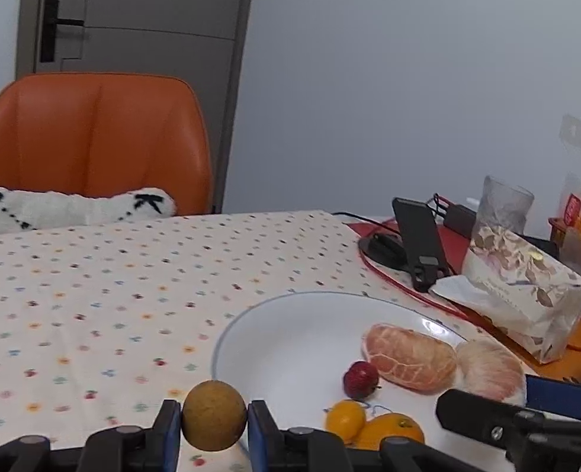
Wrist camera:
Looking through the camera, the brown fruit near (214,416) is about 0.134m away.
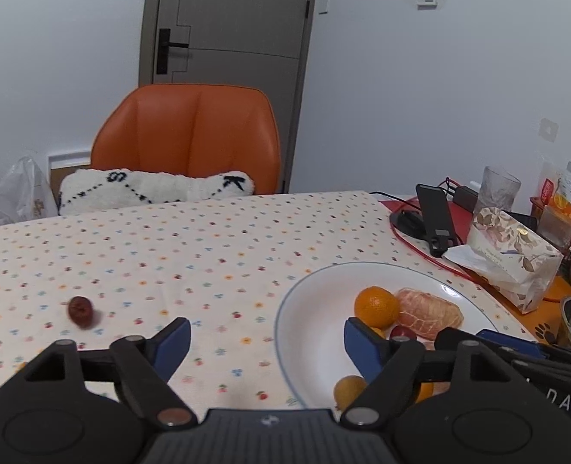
Looking through the camera, the orange chair near (186,136) is about 0.734m away.
